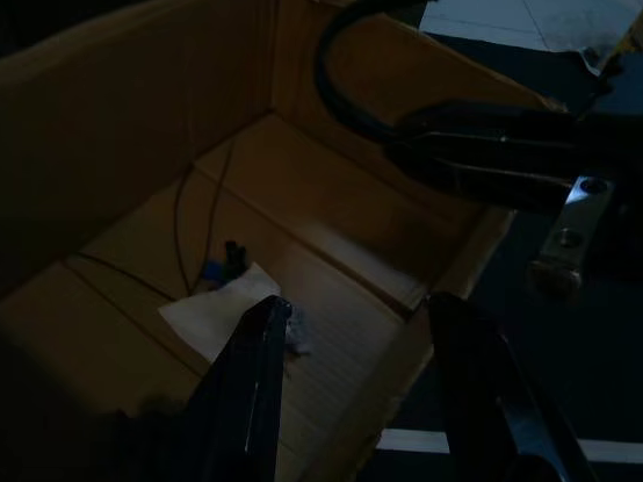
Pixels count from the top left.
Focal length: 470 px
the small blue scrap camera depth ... 40.0cm
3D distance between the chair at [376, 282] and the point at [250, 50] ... No chair in this image
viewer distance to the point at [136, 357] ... 35.5cm
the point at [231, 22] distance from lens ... 41.7cm
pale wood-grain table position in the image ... No pale wood-grain table in view
